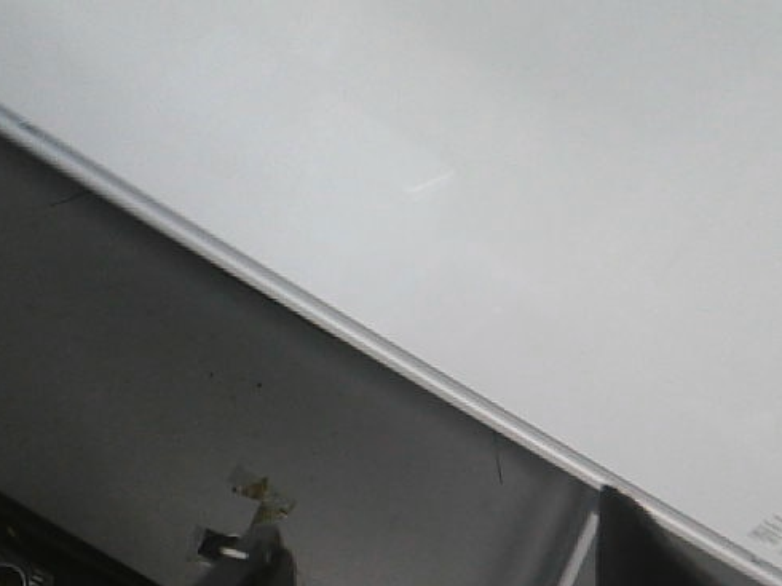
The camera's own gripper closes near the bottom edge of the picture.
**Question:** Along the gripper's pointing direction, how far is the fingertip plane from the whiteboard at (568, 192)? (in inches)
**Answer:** Still 11.6 in.

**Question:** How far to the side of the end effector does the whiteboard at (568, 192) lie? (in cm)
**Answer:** Best guess: 6.0 cm to the right.

